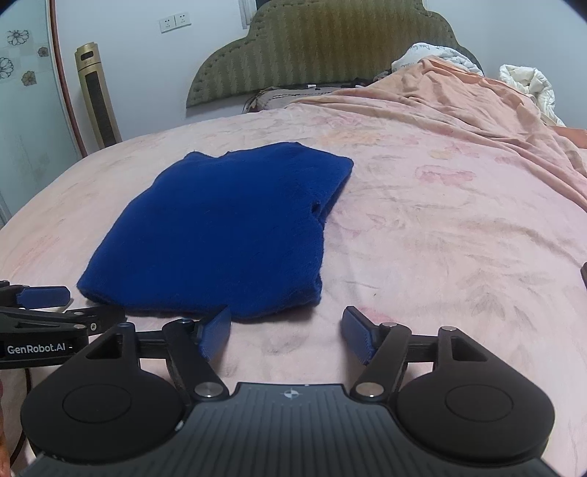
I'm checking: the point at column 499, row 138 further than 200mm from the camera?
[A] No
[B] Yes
[B]
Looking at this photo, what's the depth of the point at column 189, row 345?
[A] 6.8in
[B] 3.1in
[B]
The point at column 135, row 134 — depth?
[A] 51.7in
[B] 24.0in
[A]
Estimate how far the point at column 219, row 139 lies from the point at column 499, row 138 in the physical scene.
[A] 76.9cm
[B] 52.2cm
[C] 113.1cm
[B]
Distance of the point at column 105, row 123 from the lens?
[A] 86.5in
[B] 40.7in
[B]
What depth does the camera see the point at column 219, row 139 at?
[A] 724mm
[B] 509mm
[B]
